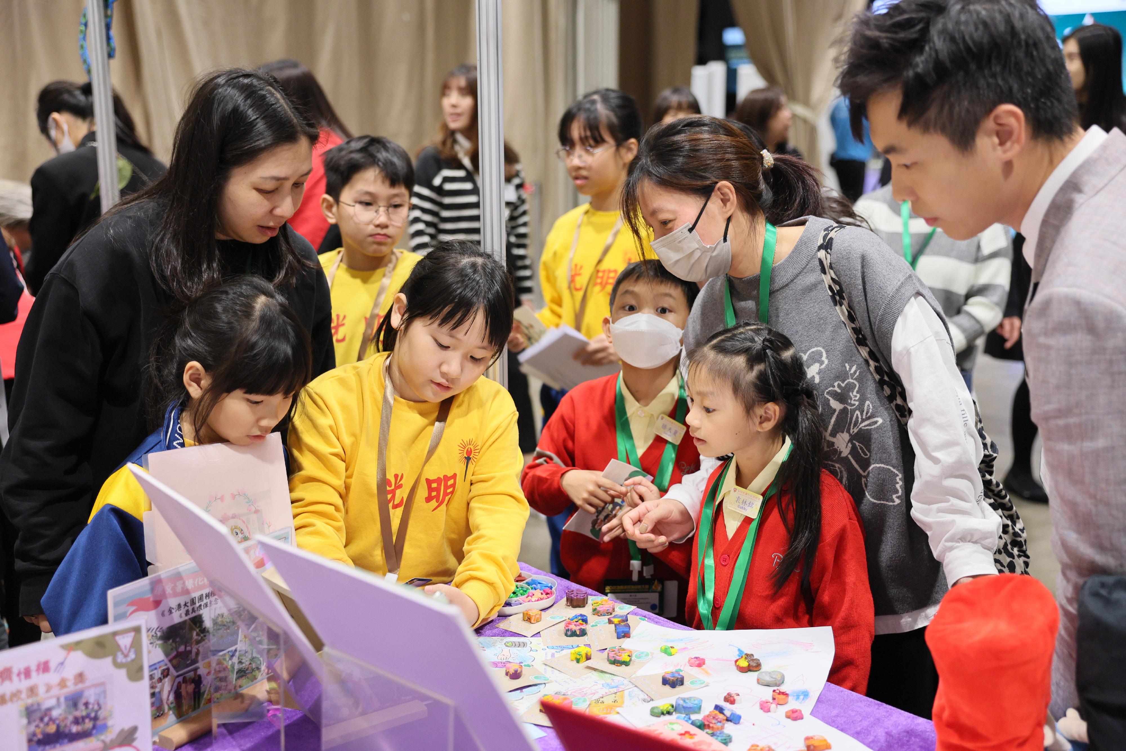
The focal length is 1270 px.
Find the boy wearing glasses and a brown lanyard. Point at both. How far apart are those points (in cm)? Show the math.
Boy wearing glasses: pixel (365, 236), depth ≈ 245.4 cm
Brown lanyard: pixel (382, 473), depth ≈ 165.9 cm
Gap in the image plane ≈ 42.0 cm
Depth gap = 245.4 − 165.9 = 79.5 cm
Distance = √(gap in the image plane² + depth gap²) = √(42.0² + 79.5²) = 89.9 cm
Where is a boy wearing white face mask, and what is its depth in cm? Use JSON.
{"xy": [623, 430], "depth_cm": 202.0}
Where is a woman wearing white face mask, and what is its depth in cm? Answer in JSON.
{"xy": [893, 329], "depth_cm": 156.7}
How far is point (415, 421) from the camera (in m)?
1.69
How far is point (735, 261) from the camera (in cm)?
175.0
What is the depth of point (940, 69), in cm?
126.9
